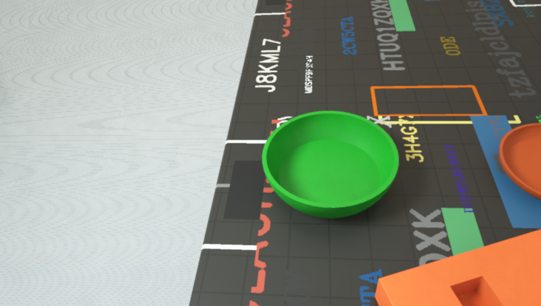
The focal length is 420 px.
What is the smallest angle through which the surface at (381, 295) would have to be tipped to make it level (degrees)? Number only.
90

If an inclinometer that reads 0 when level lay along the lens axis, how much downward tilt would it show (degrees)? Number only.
45

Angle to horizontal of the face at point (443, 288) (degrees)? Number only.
0

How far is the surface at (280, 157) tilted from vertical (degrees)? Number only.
30

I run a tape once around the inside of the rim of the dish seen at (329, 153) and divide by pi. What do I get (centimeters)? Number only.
11

